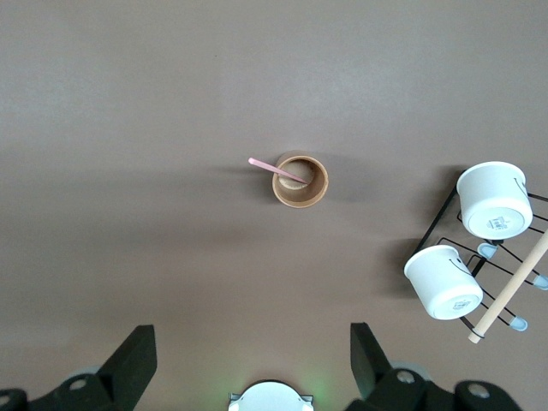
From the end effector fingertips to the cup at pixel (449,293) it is 425 millimetres.
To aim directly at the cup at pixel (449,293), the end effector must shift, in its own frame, down.
